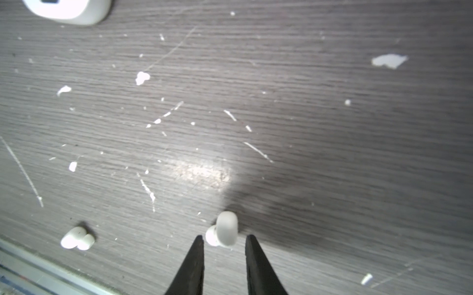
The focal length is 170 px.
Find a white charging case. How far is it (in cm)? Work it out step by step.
Pixel: (82, 12)
Opposite edges: (33, 12), (107, 12)
Span in the image = 107 - 33 = 74 px
Real span ≈ 4.4 cm
Depth = focal length · real span / span in the image = 170 · 4.4 / 74 = 10.1 cm
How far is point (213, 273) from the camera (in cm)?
13.0
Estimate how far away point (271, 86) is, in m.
0.092
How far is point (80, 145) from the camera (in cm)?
14.0
